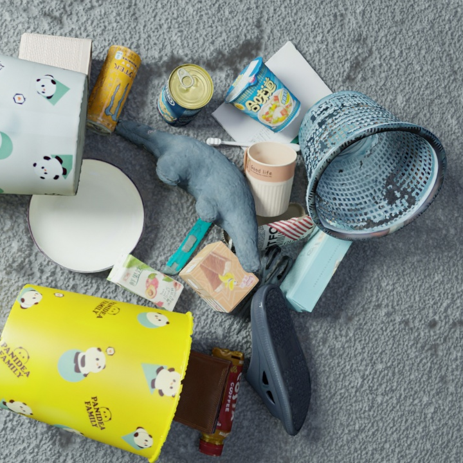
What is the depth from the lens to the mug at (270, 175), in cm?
102.8
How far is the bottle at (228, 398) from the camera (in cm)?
100.4
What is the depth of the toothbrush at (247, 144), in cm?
106.5
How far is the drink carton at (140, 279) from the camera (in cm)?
97.9
